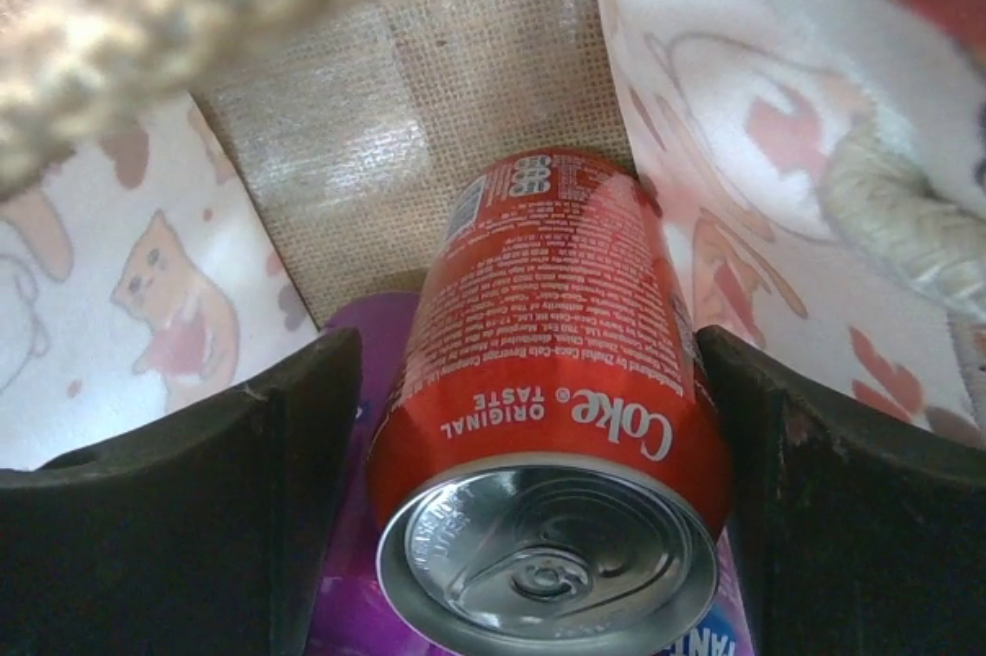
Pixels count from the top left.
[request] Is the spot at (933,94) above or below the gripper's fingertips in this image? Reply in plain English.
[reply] The spot at (933,94) appears above the gripper's fingertips in the image.
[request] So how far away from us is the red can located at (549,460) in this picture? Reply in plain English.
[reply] Relative to the camera, the red can sits at a depth of 3.5in.
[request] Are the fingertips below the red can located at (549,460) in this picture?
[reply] No.
